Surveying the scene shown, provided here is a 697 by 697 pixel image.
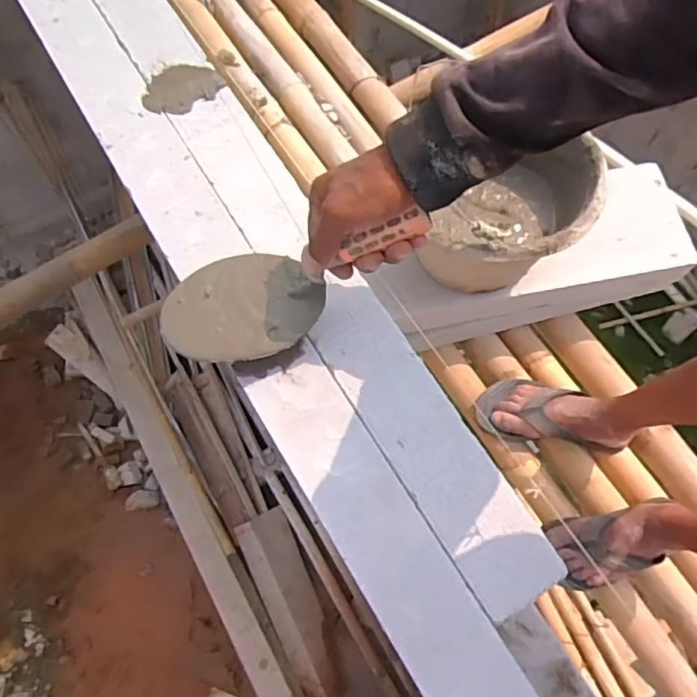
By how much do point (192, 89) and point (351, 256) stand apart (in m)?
0.323

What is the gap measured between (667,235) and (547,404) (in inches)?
13.30

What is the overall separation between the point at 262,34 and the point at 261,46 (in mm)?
65

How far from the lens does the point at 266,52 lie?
1260 mm

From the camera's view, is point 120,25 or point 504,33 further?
point 504,33

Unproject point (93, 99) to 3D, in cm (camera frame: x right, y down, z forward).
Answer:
(-27.5, -26.8, 61.0)

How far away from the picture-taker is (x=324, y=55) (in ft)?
4.212

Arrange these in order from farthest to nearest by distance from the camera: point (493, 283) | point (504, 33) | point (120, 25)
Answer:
point (504, 33) → point (493, 283) → point (120, 25)

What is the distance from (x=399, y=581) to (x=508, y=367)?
2.059ft

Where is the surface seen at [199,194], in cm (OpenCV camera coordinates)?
(-15.0, -15.5, 57.0)

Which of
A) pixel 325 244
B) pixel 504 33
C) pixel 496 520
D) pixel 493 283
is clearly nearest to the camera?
pixel 325 244

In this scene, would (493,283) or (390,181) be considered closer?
(390,181)

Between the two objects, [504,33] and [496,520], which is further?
[504,33]

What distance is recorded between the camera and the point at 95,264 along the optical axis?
1176 mm

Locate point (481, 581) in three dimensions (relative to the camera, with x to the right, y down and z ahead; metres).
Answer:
(0.106, 0.185, 0.450)

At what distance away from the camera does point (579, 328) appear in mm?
1025

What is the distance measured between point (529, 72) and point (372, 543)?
0.355 metres

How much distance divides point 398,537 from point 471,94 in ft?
1.087

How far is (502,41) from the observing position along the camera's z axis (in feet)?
4.675

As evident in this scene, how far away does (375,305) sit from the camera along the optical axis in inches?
20.88

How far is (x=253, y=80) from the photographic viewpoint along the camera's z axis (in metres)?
1.232

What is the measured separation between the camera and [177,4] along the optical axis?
1.306m

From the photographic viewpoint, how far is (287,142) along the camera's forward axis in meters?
1.169
